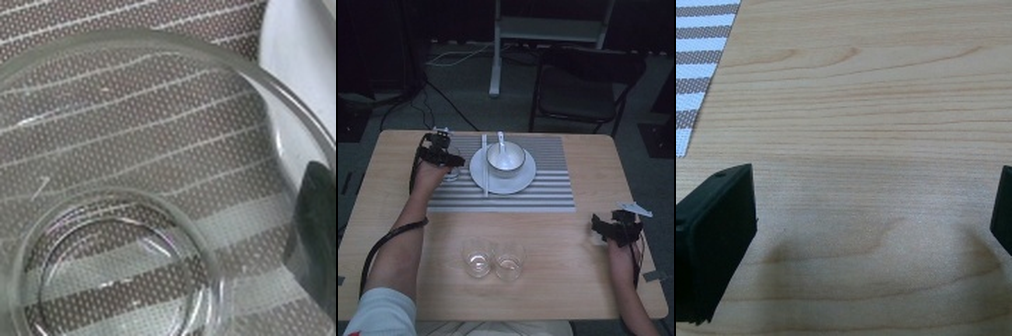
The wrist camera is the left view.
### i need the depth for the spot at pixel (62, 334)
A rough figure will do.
It's 141mm away.

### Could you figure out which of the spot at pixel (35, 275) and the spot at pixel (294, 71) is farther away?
The farther one is the spot at pixel (294, 71).

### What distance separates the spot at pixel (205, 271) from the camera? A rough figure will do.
I'd estimate 156mm.

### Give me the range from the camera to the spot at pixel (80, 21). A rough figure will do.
About 190mm.

